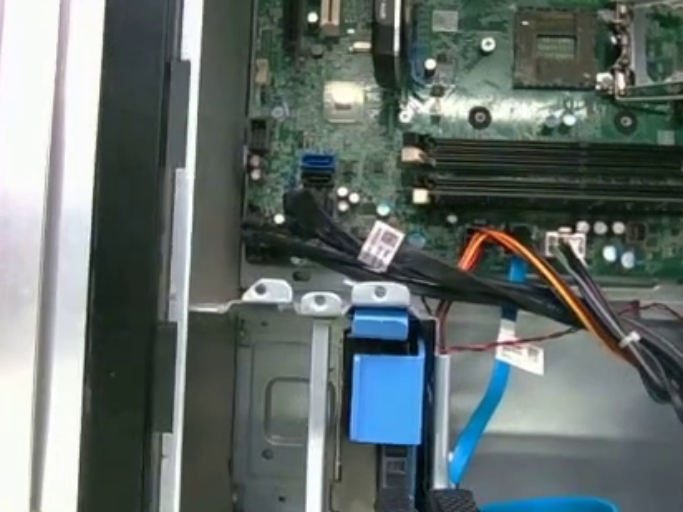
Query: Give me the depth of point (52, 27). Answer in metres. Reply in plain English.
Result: Measured from the camera, point (52, 27) is 0.384 m away.
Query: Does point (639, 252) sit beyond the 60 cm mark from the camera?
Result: No.
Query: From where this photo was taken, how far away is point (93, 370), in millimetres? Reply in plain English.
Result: Point (93, 370) appears at a camera distance of 186 mm.
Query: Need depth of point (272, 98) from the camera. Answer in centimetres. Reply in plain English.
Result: Point (272, 98) appears at a camera distance of 34.8 cm.
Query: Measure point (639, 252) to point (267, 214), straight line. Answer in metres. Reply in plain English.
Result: Straight-line distance, point (639, 252) to point (267, 214): 0.190 m.
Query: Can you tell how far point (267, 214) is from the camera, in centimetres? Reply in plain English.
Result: Along the camera's viewing axis, point (267, 214) is 34.0 cm out.
